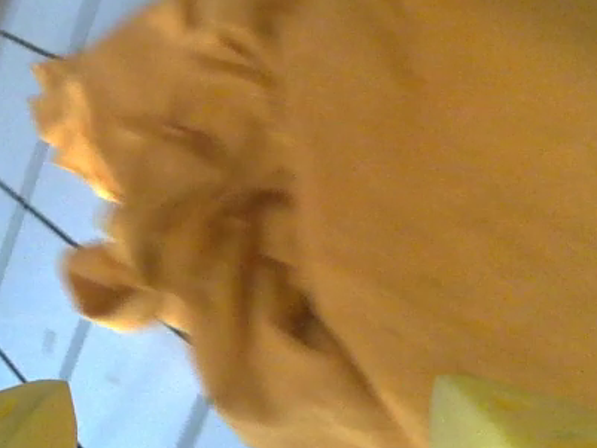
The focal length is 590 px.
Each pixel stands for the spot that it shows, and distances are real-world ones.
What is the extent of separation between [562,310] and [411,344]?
5.2 cm

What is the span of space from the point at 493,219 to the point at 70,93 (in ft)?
0.70

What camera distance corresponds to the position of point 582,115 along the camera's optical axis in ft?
0.67

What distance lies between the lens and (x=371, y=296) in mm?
229

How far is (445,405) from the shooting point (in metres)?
0.09

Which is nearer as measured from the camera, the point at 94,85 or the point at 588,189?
the point at 588,189

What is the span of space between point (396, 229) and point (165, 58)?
13.5 cm

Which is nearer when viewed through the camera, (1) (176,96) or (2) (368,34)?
(2) (368,34)

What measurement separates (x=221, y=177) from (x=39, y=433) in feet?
0.57

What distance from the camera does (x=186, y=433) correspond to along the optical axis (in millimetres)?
299

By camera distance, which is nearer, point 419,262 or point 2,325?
point 419,262

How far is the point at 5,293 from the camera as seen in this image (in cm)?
39.2

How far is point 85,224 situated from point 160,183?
0.12m

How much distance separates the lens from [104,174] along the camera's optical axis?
0.986 ft

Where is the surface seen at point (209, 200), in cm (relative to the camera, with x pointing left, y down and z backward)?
(3.8, -1.0, -24.8)

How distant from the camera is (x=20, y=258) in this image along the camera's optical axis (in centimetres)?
38.5

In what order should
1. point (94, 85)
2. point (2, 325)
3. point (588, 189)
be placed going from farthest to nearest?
point (2, 325) > point (94, 85) > point (588, 189)

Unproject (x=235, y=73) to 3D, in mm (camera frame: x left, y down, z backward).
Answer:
(26, -62, -239)

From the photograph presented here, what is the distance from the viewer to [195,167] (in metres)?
0.25

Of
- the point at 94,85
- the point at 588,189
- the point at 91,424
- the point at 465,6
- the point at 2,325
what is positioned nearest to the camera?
the point at 588,189

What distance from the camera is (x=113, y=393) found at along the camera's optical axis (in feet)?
1.08

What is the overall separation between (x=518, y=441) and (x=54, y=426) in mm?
62

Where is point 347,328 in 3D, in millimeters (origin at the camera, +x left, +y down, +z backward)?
(-18, 39, -227)
